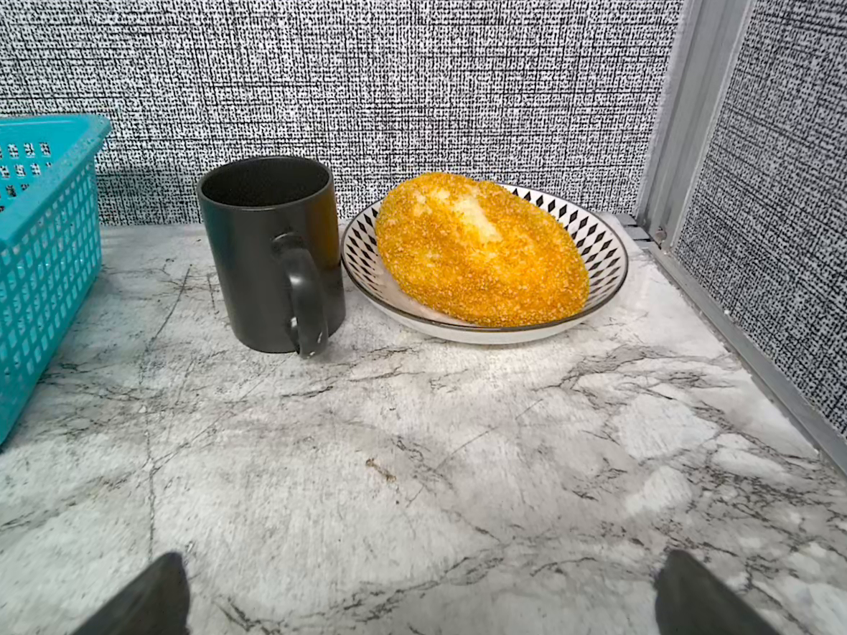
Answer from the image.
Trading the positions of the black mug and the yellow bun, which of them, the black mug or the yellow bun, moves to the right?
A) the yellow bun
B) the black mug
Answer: B
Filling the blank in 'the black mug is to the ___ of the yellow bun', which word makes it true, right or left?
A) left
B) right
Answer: A
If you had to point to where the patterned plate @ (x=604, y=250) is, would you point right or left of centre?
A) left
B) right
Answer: B
